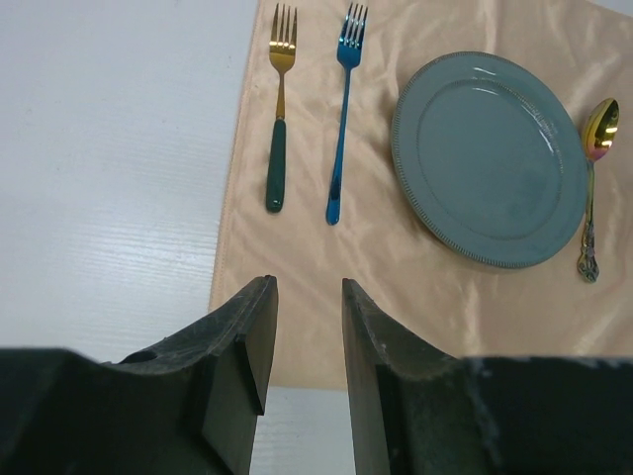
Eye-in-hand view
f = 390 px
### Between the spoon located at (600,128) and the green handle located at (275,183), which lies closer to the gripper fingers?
the green handle

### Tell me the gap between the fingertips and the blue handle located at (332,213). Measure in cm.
around 18.6 centimeters

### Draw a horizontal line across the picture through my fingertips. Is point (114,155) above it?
yes

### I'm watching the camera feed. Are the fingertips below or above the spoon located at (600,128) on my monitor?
below

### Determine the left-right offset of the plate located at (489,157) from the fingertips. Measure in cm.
right: 16.8 centimeters

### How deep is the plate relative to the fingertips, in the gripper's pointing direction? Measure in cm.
around 22.5 centimeters

